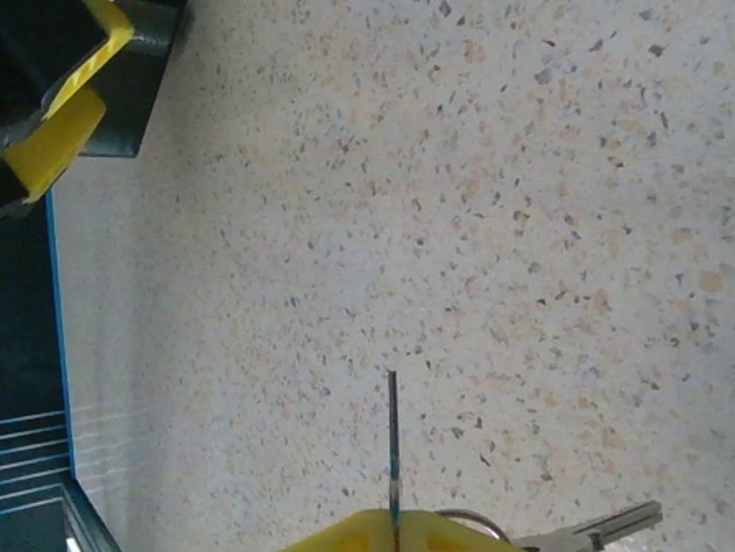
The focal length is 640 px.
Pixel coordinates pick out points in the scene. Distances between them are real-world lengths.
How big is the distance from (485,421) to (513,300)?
3.5 centimetres

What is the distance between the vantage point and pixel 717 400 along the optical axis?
0.116 m

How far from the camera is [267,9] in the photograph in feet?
0.828

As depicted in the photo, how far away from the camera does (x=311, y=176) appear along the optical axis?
0.765 feet

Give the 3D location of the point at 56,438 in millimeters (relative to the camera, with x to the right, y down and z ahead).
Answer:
(-385, 201, 794)

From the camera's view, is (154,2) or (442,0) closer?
(442,0)

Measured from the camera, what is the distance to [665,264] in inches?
4.84

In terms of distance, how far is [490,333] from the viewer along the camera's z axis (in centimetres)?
16.4

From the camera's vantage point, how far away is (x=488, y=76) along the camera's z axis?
0.521 feet

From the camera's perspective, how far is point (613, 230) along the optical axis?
0.434 ft

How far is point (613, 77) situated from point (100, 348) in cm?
51.2

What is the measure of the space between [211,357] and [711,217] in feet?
0.861

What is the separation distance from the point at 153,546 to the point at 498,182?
0.419 meters

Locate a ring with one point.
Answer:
[473, 518]

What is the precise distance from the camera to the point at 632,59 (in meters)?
0.126

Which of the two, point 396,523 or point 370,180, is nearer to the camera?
point 396,523

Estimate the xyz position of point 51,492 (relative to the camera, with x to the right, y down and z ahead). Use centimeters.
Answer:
(-39.3, 26.9, 79.5)
